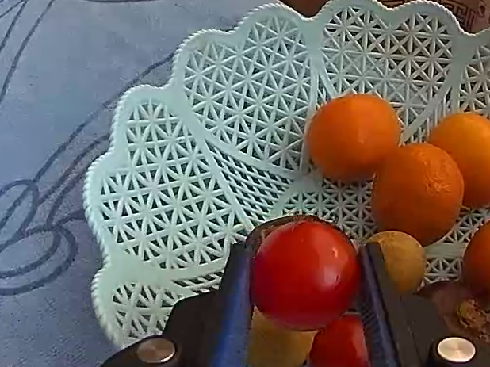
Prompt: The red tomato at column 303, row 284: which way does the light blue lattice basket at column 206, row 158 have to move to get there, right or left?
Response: Right

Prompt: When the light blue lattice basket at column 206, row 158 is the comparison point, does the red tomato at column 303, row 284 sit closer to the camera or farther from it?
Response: Closer

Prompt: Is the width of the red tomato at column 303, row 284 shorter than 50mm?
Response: Yes

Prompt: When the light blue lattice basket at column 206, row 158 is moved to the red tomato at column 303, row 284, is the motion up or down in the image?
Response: Down

